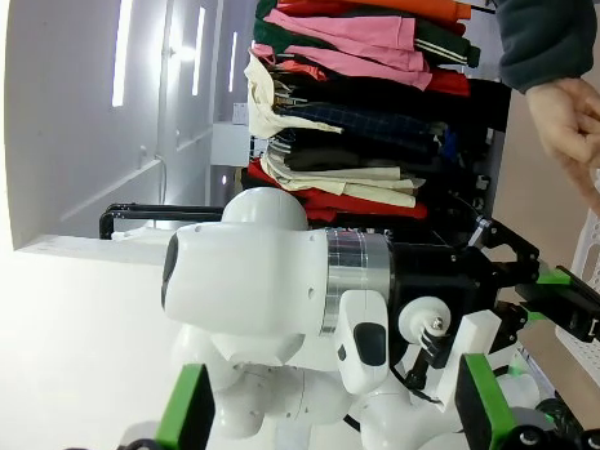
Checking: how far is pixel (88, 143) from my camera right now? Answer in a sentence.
It's 2.54 meters away.
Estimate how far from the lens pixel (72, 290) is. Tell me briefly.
Looks like 1.85 meters.
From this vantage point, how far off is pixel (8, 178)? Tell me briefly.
Approximately 1.77 meters.
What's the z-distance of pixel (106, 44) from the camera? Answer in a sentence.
It's about 2.55 meters away.
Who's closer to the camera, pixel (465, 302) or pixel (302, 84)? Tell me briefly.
pixel (465, 302)
